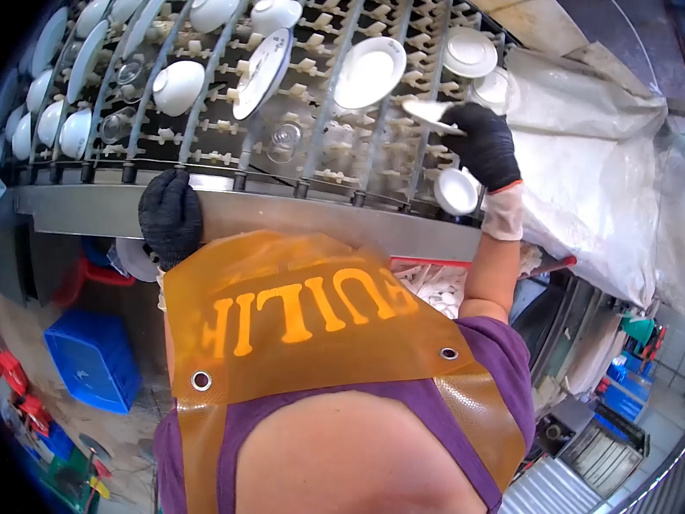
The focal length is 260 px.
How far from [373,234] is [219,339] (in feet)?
1.06

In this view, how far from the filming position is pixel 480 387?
15.6cm

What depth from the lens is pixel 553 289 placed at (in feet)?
3.95

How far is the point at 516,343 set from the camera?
0.24 metres

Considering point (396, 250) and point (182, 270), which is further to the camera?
point (396, 250)

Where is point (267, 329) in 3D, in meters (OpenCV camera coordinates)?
(-0.059, 0.056, 0.193)

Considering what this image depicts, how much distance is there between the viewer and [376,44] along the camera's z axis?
13.37 inches

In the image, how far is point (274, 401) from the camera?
0.14m

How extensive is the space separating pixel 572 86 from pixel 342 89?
0.63m

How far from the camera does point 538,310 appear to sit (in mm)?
1365

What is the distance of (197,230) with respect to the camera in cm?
32.1

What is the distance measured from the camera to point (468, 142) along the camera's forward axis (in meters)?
0.28

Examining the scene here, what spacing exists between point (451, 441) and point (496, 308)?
0.26 m

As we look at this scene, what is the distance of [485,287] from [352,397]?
11.58 inches

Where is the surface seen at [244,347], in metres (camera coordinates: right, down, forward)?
(-0.075, 0.068, 0.181)

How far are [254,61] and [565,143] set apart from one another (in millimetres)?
763

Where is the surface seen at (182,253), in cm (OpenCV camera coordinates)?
(-21.6, -0.4, 30.7)

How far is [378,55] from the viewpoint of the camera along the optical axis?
34.2cm
